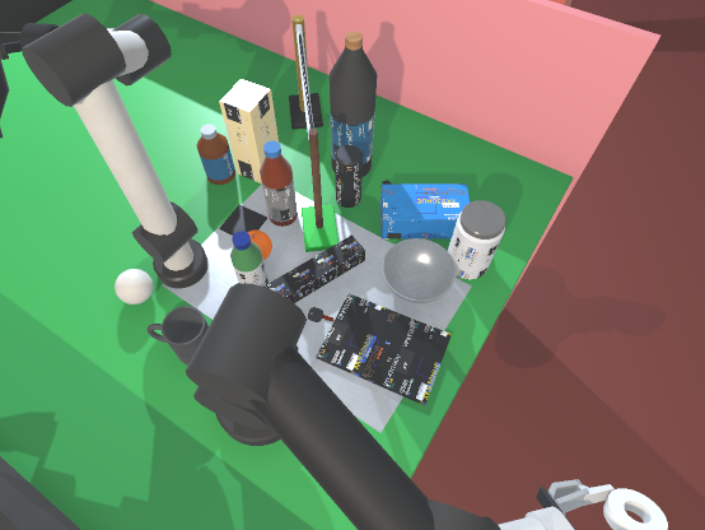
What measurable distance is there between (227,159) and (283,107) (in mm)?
258

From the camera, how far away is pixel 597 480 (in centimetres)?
136.8

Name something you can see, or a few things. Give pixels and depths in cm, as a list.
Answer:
- box [421, 210]: 97.2 cm

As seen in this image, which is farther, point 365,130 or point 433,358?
point 365,130

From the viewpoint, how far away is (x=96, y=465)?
77.6 cm

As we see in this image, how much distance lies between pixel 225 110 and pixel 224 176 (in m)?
0.164

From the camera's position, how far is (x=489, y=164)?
1125 mm

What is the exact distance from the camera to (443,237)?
101.1cm

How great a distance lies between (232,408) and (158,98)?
88.6 cm

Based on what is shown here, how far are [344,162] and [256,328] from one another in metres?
0.459

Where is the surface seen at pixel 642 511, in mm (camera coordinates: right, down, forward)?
(382, 325, 678)

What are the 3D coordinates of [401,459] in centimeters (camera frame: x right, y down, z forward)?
(7.6, 30.2, 79.0)

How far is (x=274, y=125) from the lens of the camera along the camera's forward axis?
3.352 feet

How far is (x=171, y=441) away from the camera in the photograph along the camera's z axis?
797 mm

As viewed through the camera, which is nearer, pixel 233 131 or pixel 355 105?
pixel 355 105

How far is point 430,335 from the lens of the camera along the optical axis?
0.892m

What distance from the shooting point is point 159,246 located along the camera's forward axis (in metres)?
0.832
